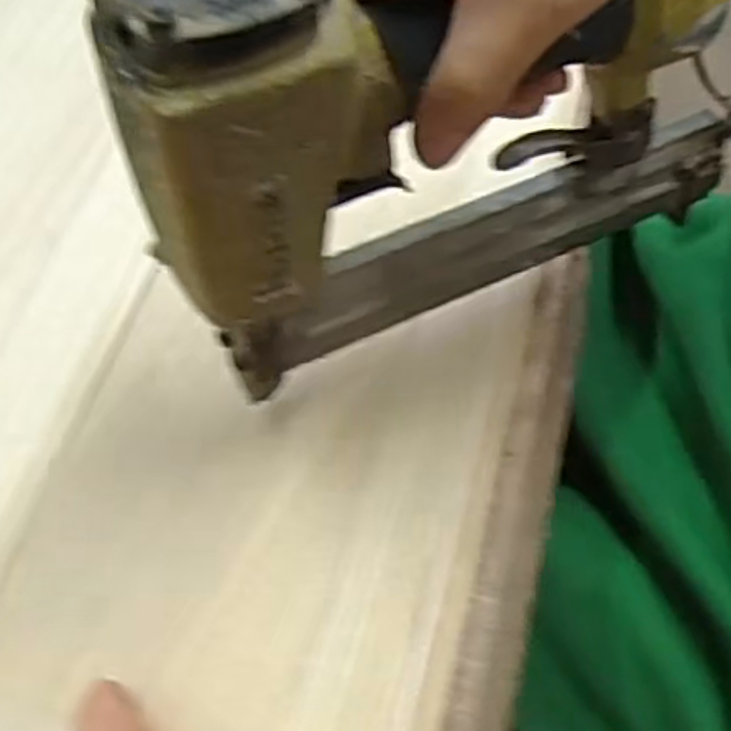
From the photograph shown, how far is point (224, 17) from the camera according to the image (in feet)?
0.727

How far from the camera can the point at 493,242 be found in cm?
35.8

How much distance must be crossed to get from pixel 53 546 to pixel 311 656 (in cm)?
9.5

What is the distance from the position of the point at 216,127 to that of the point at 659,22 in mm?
149

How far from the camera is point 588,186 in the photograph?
0.365 m

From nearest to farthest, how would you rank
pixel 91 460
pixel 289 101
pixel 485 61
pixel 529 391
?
pixel 289 101 → pixel 485 61 → pixel 91 460 → pixel 529 391

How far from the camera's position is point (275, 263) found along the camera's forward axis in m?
0.274

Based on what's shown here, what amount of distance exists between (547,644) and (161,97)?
27.3cm

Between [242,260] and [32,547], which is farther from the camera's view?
[32,547]

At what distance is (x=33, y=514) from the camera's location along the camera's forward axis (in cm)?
33.7

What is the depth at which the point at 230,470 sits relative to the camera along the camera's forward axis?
1.140 ft

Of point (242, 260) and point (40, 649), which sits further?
point (40, 649)

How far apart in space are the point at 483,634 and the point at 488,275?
0.420 ft

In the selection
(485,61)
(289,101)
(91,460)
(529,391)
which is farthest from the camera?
(529,391)

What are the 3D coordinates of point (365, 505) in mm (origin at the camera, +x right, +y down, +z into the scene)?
(0, 49, 346)

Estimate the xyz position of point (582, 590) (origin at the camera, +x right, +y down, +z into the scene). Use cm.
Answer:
(8.6, 8.9, 39.8)

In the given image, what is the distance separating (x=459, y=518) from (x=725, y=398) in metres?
0.133

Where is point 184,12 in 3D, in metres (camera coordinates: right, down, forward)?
(-0.042, -0.082, 0.220)

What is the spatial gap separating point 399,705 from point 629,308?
22.5 centimetres

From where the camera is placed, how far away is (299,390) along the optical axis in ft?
1.226

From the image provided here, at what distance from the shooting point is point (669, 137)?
0.382 meters

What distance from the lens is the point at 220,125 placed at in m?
0.231

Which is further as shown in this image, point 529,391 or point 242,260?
point 529,391
